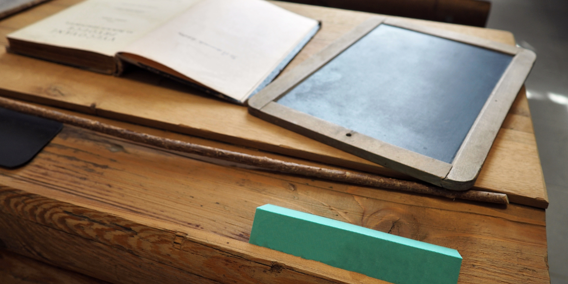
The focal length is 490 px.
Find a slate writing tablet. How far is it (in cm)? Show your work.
Position in the image: (403, 99)
Edges: (253, 96), (512, 99)
Size in the image = sqrt((512 - 253)**2 + (99 - 96)**2) = 259 px
Actual size ~ 23.2 cm
Depth = focal length * actual size / size in the image = 490 * 23.2 / 259 = 43.9 cm
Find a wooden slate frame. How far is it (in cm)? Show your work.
Position in the image: (391, 152)
Edges: (248, 104), (505, 116)
Size in the image = sqrt((505 - 248)**2 + (116 - 104)**2) = 257 px
Actual size ~ 21.4 cm
Depth = focal length * actual size / size in the image = 490 * 21.4 / 257 = 40.8 cm
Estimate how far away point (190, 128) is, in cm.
42.3
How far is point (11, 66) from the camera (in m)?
0.497
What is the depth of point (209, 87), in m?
0.451
